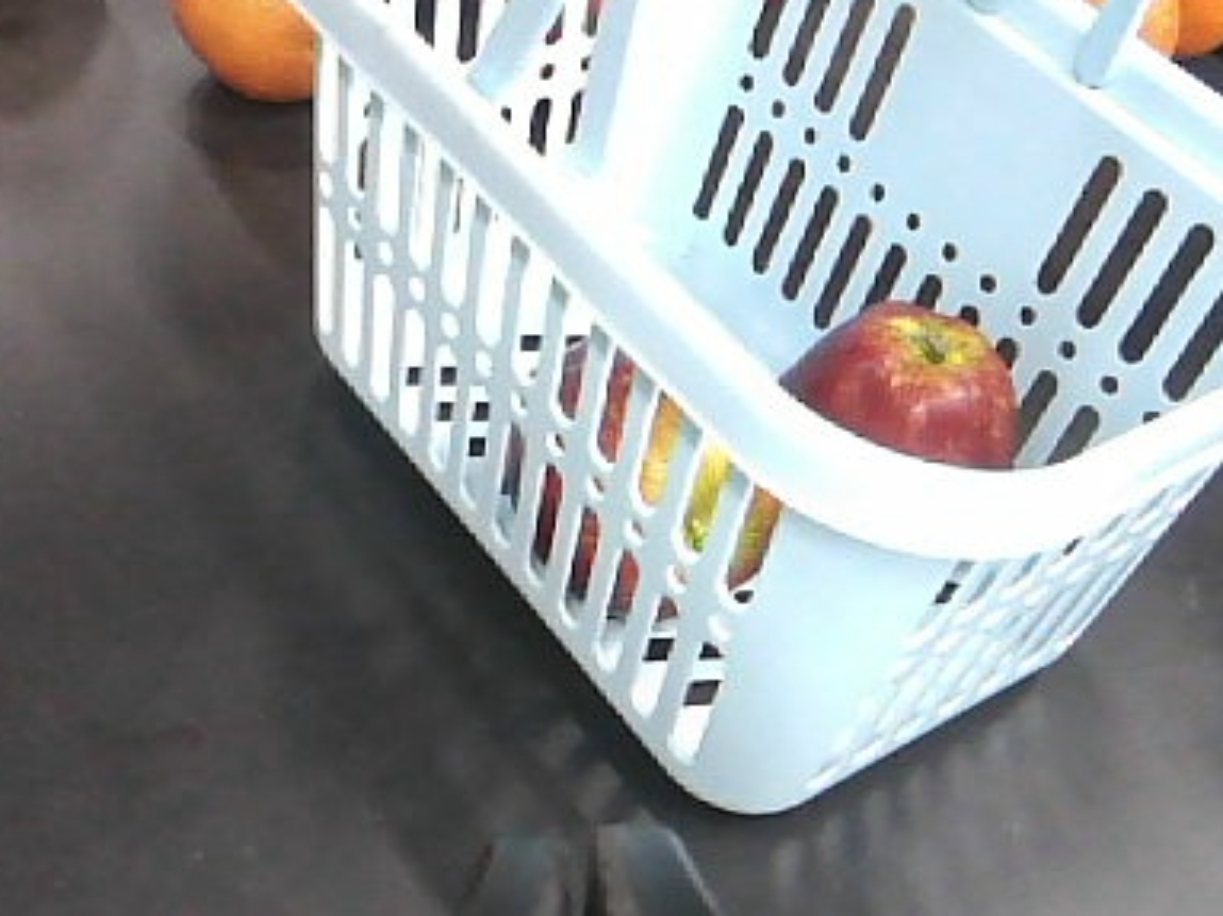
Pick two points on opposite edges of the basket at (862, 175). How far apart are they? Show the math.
Actual size ≈ 24.7 cm
Opposite edges: (370, 410), (1140, 44)
Size in the image = sqrt((1140 - 370)^2 + (410 - 44)^2) = 853 px
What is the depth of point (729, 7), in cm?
54.0
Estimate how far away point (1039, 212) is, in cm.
47.4
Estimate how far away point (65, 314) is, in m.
0.531
